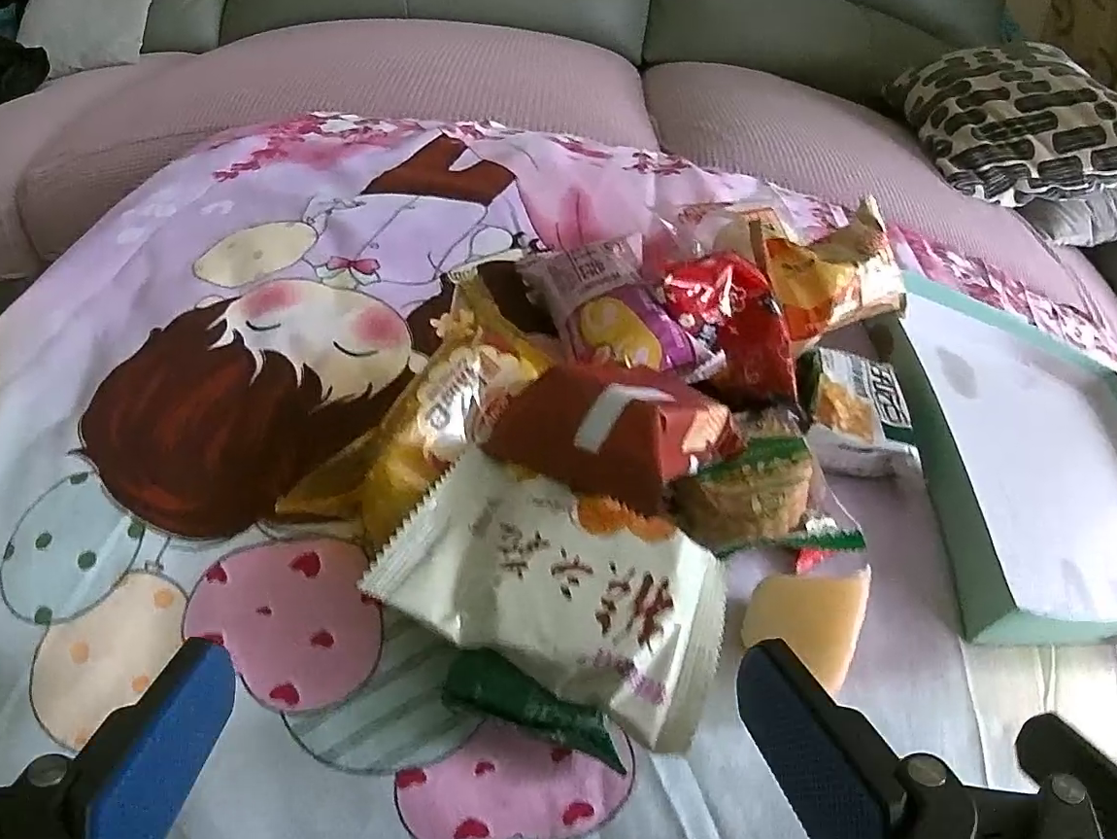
Estimate depth: the white packet.
It's roughly 14.1 centimeters from the lens.
Estimate depth: the teal box.
It's roughly 19.1 centimeters from the lens.
What's the straight distance from the white packet near (563, 593) over to the teal box near (962, 476)?
About 19.0 centimeters.
In the real world, how long is the white packet?
I'd put the white packet at 8.9 centimeters.
